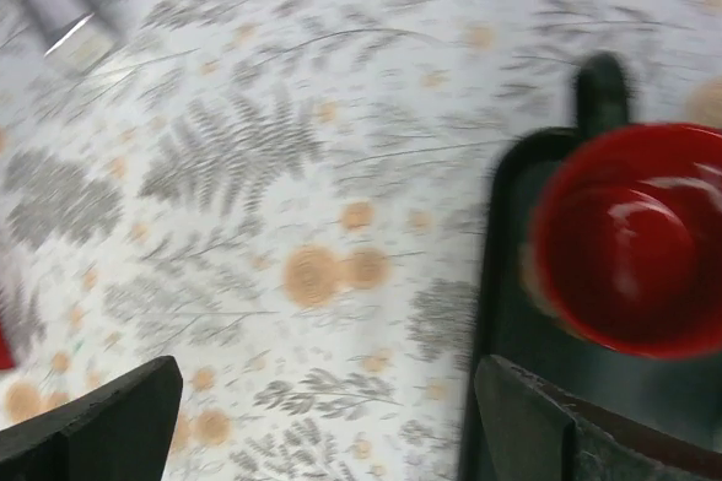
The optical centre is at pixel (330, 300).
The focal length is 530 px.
Question: State the position of the handle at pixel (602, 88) relative to the fingertips of the gripper as x, y, z values in centimeters, with the camera axes being x right, y down, z forward.
Answer: (12.9, -11.9, 10.0)

